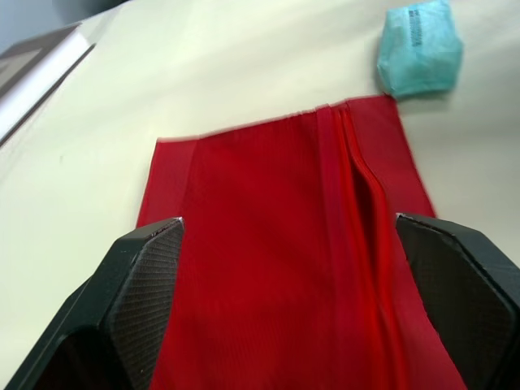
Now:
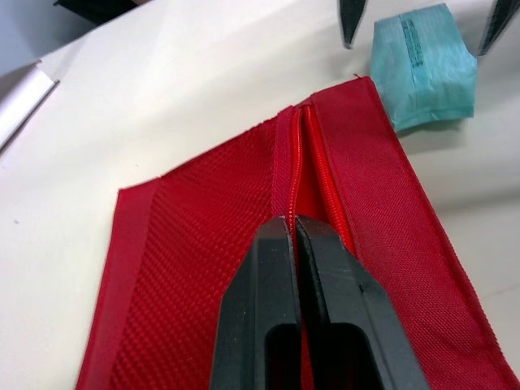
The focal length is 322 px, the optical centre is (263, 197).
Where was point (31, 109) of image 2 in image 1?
[70, 66]
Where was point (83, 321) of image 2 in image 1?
[127, 226]
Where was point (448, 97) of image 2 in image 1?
[438, 71]
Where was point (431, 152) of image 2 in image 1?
[419, 114]
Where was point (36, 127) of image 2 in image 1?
[74, 83]
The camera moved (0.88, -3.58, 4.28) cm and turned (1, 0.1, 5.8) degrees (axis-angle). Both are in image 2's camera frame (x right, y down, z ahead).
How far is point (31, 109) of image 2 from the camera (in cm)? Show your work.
Match in image 1: (70, 66)
Lens distortion: small
Without the rotation = (70, 66) rotated by (-1, -0.1, -5.8) degrees = (59, 92)
Shift in x = 59 - 31 = 28 px
Pixels from centre = 59 - 263 = -204 px
Depth = (focal length * move right - pixels from centre * move ahead) / shift = (322 * 0.88 - (-204) * 4.28) / 28 = (283.36 - (-873.12)) / 28 = 1156.48 / 28 = 41.3 cm
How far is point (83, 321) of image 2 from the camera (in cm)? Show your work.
Match in image 1: (127, 226)
Lens distortion: small
Without the rotation = (127, 226) rotated by (-1, -0.1, -5.8) degrees = (130, 245)
Shift in y = 245 - 321 = -76 px
Pixels from centre = 245 - 197 = 48 px
Depth = (focal length * move down - pixels from centre * move ahead) / shift = (322 * (-3.58) - 48 * 4.28) / (-76) = (-1152.76 - 205.44) / (-76) = -1358.2 / (-76) = 17.9 cm
